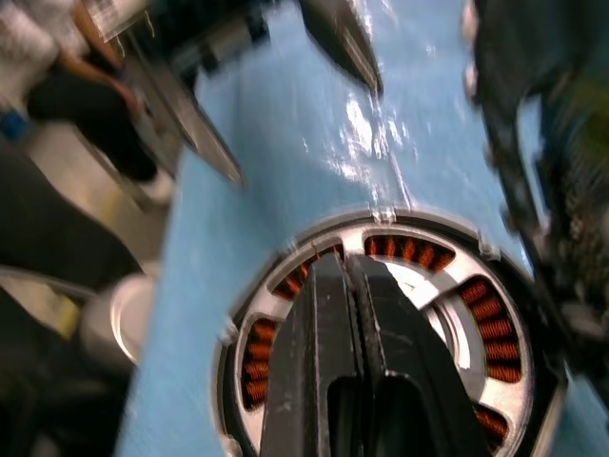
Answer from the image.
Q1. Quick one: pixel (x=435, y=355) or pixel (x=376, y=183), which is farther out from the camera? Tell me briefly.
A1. Farther: pixel (x=376, y=183)

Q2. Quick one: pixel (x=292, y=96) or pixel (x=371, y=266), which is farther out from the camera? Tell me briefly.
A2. Farther: pixel (x=292, y=96)

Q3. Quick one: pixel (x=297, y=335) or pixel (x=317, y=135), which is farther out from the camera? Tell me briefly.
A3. Farther: pixel (x=317, y=135)

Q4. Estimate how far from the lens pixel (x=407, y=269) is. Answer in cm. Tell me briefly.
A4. I'd say 11.0 cm.

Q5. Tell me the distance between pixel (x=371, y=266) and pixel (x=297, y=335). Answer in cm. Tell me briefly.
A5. Close to 2.8 cm.

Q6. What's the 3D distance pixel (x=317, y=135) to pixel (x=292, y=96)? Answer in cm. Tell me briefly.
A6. 4.3 cm

